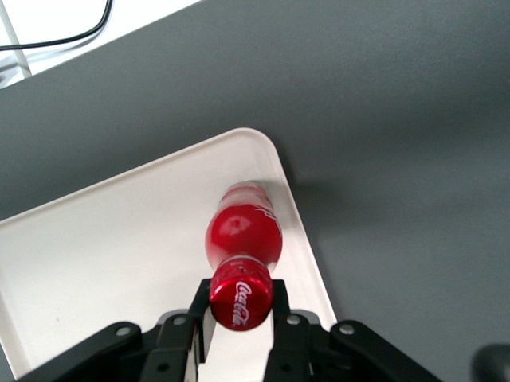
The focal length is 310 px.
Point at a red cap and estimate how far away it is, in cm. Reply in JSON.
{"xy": [241, 282], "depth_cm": 12.3}
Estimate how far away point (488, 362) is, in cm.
30.1
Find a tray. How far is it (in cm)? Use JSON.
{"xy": [108, 254], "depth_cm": 33.1}
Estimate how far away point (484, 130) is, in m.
0.282
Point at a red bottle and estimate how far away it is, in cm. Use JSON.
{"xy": [243, 235], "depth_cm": 16.8}
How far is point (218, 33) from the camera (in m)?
0.298
